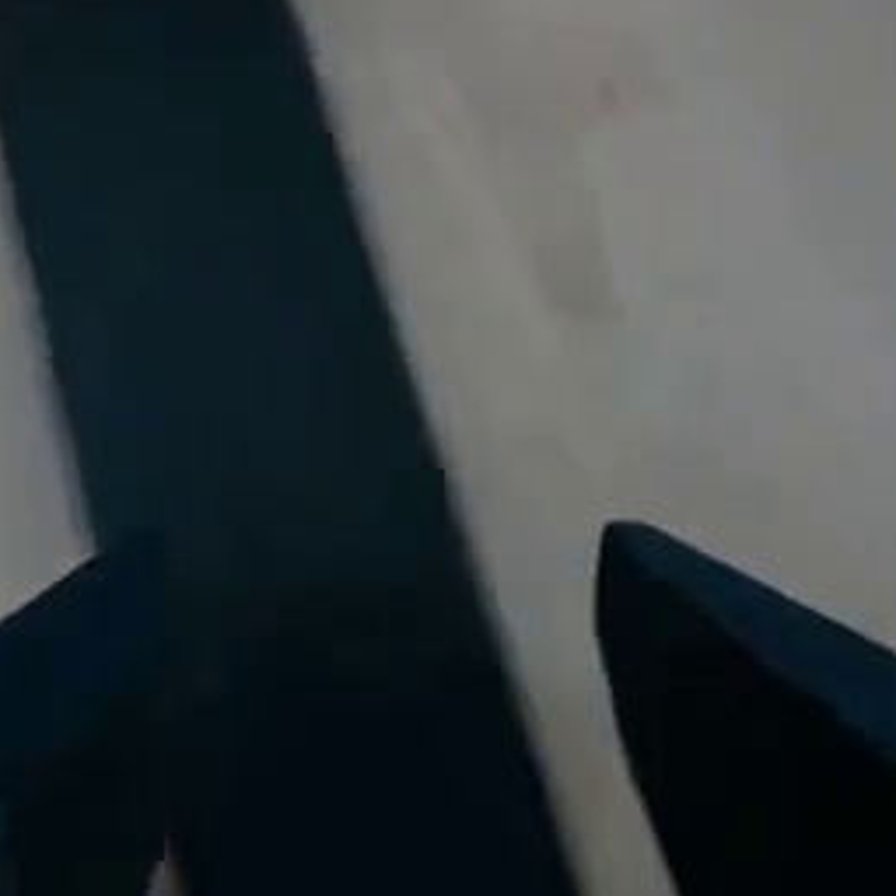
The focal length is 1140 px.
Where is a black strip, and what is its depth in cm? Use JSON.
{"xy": [365, 841], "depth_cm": 14.5}
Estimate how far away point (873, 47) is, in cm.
18.1
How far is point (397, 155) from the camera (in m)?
0.18
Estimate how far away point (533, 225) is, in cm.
17.4
